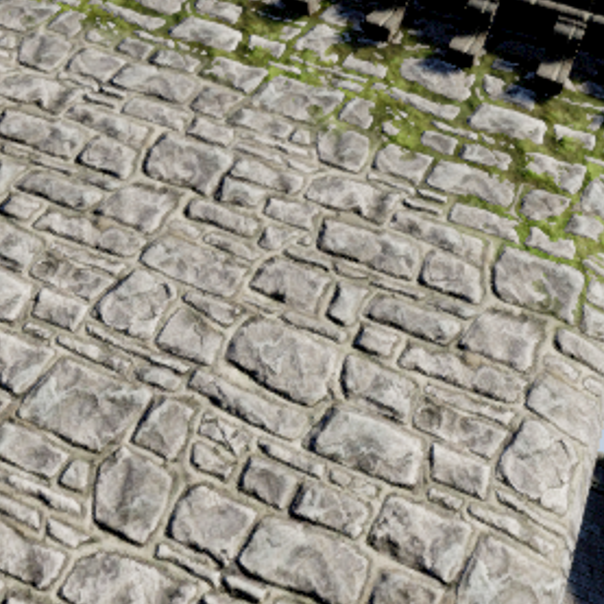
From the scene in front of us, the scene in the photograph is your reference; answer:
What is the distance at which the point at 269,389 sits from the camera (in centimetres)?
571

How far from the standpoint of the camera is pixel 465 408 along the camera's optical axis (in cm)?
553

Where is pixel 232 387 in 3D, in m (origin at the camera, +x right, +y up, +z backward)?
(-0.52, -0.63, -5.74)

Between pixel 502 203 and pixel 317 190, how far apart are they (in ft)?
5.81

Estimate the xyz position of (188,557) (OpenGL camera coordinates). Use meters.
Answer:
(-0.74, -1.70, -5.20)

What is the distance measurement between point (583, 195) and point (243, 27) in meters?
4.20

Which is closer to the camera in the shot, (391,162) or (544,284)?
(544,284)

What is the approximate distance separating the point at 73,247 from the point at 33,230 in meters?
0.43

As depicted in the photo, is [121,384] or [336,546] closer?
[336,546]

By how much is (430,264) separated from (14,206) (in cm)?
384

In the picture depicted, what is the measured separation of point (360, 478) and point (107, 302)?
2.57 meters

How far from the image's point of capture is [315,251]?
627 centimetres

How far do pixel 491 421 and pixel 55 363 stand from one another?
11.4ft

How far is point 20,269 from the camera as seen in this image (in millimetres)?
6353

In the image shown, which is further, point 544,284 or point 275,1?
point 275,1

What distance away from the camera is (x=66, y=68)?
7.50m

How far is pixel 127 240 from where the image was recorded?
6.43m

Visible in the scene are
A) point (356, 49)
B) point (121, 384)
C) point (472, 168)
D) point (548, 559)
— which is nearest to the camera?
point (548, 559)

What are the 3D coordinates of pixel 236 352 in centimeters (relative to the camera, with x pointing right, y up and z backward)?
(-50, -37, -587)

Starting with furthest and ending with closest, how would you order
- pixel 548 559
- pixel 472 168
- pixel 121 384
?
pixel 472 168 > pixel 121 384 > pixel 548 559

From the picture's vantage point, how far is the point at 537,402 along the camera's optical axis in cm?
552

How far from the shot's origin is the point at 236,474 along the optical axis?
17.8ft

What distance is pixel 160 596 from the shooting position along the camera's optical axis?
5097 mm
